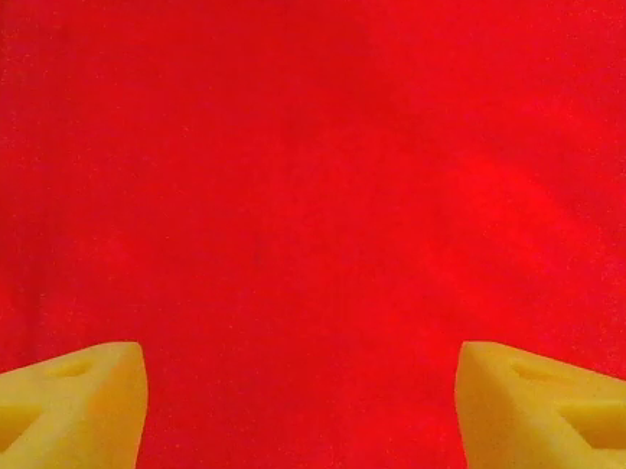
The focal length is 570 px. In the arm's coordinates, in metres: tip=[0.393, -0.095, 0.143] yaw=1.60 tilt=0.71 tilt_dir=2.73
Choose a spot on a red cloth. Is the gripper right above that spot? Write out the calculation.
Red cloth: pixel (305, 116)
Where the gripper would land: (184, 315)
Offset right in the picture ≈ 0.046 m
Offset up in the picture ≈ 0.078 m
Picture right, in the arm's axes = (cos(yaw), sin(yaw)) = (cos(1.60), sin(1.60)) = (-0.029, 1.000)
Picture up, in the arm's axes = (-sin(yaw), cos(yaw)) = (-1.000, -0.029)
Move = offset right × picture right + offset up × picture up = 0.046 × (-0.029, 1.000) + 0.078 × (-1.000, -0.029) = (-0.079, 0.044) m
Goal = tip + move = (0.393, -0.095) + (-0.079, 0.044) = (0.314, -0.051) m
Distance to move = √((-0.079)² + 0.044²) = 0.090 m
Lined up (within 0.02 m)? 0.090 ≥ 0.02, so no
